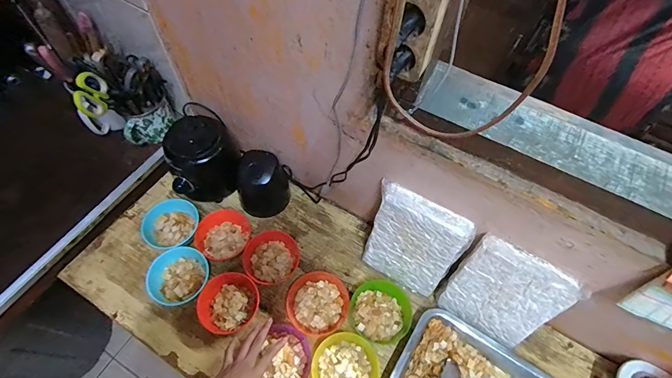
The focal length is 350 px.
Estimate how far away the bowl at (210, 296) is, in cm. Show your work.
Edge pixels: (196, 303), (259, 303)
Physical span: about 12.0 cm
Span in pixels = 259 - 196 = 63 px
Depth = focal length * physical span / span in pixels = 350 * 12.0 / 63 = 66.7 cm
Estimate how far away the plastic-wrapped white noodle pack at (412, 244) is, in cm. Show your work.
Edge pixels: (380, 188), (475, 235)
Physical span: about 19.8 cm
Span in pixels = sqrt((475 - 380)^2 + (235 - 188)^2) = 106 px
Depth = focal length * physical span / span in pixels = 350 * 19.8 / 106 = 65.4 cm
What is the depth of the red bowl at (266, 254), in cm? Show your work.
Edge pixels: (241, 257), (300, 257)
Physical span: about 11.9 cm
Span in pixels = 300 - 241 = 59 px
Depth = focal length * physical span / span in pixels = 350 * 11.9 / 59 = 70.6 cm
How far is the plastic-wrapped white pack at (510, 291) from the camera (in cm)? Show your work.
Edge pixels: (461, 262), (554, 318)
Physical span: about 18.7 cm
Span in pixels = sqrt((554 - 461)^2 + (318 - 262)^2) = 109 px
Depth = focal length * physical span / span in pixels = 350 * 18.7 / 109 = 60.0 cm
